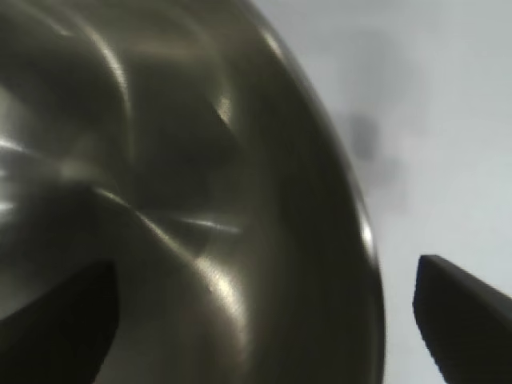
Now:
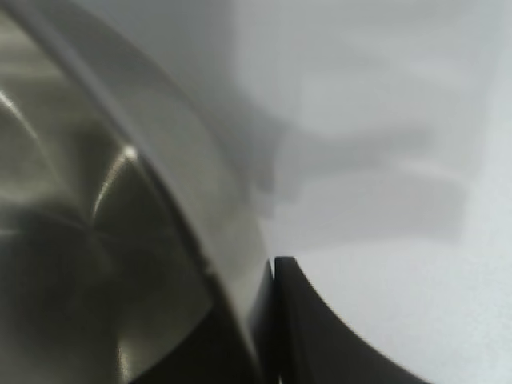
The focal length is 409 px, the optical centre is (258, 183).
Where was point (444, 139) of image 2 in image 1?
[388, 157]
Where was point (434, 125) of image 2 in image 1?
[380, 145]
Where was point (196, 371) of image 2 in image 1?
on the gripper
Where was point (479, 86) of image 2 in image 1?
[416, 115]
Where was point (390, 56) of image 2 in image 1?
[346, 87]
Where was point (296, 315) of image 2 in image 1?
on the gripper
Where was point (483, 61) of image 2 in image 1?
[419, 95]
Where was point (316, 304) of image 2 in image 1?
on the gripper
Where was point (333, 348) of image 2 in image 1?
on the gripper
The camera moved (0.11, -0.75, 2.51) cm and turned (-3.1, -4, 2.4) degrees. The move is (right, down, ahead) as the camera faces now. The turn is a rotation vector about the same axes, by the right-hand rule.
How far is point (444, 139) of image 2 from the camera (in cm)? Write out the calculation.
Same point in image 1: (388, 157)
Lens distortion: small
With the camera's turn undone = (388, 157) rotated by (3.1, 4, -2.4) degrees = (419, 128)
Shift in x = 419 - 444 = -25 px
Pixels from centre = 419 - 258 = 161 px
Depth = (focal length * move right - pixels from centre * move ahead) / shift = (409 * 0.11 - 161 * 2.51) / (-25) = (44.99 - 404.11) / (-25) = -359.12 / (-25) = 14.4 cm
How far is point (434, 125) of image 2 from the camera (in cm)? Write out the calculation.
Same point in image 1: (380, 145)
Lens distortion: small
With the camera's turn undone = (380, 145) rotated by (3.1, 4, -2.4) degrees = (411, 116)
Shift in x = 411 - 434 = -23 px
Pixels from centre = 411 - 258 = 153 px
Depth = (focal length * move right - pixels from centre * move ahead) / shift = (409 * 0.11 - 153 * 2.51) / (-23) = (44.99 - 384.03) / (-23) = -339.04 / (-23) = 14.7 cm
